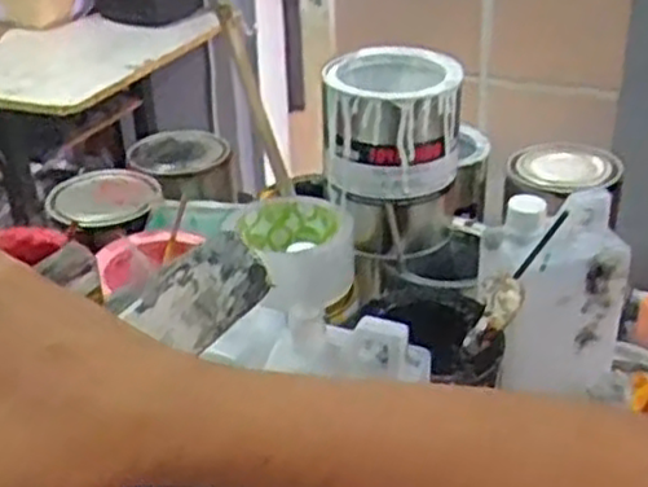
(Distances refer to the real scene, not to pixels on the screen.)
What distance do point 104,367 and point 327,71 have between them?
16.63 inches

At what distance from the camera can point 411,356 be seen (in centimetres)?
55.5

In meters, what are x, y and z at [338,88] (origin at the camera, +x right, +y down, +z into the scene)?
(0.011, -0.116, 0.670)

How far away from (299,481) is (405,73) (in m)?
0.476

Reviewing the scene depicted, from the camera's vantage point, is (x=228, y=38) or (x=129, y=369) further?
(x=228, y=38)

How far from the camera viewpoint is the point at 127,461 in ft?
1.028

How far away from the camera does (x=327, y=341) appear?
0.550 metres

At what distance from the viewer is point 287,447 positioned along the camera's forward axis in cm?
32.8

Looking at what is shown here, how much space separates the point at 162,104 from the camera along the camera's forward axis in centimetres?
219.4

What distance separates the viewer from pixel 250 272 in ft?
1.464

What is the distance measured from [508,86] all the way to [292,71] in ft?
1.970

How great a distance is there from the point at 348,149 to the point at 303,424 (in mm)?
377

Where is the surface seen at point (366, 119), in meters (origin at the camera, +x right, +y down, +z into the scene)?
(0.031, -0.091, 0.659)

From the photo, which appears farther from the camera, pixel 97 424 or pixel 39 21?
pixel 39 21

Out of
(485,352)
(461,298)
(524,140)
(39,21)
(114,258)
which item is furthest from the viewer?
(524,140)

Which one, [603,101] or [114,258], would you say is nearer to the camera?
[114,258]

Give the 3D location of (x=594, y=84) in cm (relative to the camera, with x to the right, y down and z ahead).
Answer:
(74.7, -43.8, 246.6)

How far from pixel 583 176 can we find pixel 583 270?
27.4 centimetres

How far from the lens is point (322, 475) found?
33.5 centimetres

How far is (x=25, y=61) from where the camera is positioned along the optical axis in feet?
6.009

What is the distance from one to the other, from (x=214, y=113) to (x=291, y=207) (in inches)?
66.95

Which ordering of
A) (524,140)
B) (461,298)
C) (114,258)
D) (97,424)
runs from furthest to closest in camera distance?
(524,140), (114,258), (461,298), (97,424)

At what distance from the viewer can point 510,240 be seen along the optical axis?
24.96 inches
